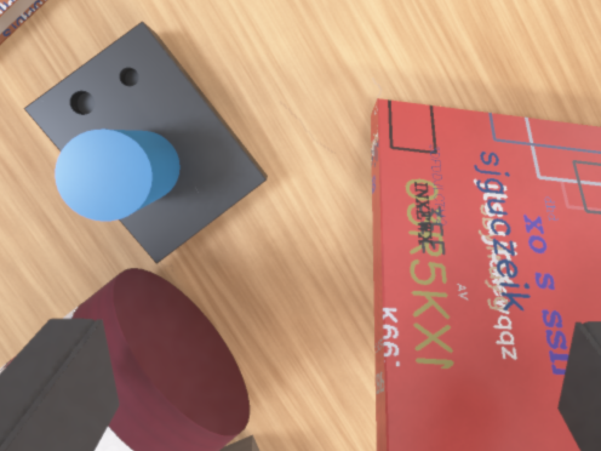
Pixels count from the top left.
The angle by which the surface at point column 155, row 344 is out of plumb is 0 deg.
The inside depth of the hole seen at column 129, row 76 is 0.2 inches.
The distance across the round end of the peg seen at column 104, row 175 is 0.9 inches.
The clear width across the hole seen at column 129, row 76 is 0.2 inches.
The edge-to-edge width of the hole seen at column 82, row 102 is 0.3 inches.
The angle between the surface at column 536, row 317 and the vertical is 56 deg.
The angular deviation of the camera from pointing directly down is 11 deg.
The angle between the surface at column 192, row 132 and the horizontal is 0 deg.
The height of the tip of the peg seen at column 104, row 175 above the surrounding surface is 1.4 inches.
